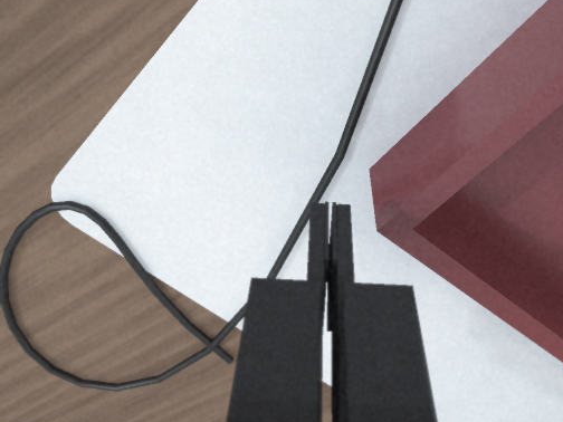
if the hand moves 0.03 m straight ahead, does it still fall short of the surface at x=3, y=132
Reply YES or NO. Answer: YES.
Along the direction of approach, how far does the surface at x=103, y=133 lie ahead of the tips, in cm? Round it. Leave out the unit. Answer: 4
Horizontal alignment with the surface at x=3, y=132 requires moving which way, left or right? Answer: left
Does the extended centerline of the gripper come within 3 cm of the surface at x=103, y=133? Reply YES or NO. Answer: NO.
